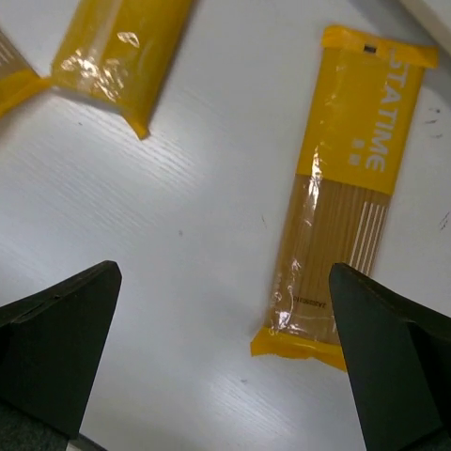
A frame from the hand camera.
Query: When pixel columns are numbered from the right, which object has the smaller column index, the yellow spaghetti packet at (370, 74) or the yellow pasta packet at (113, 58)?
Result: the yellow spaghetti packet
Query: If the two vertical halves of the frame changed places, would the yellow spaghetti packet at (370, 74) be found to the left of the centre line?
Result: yes
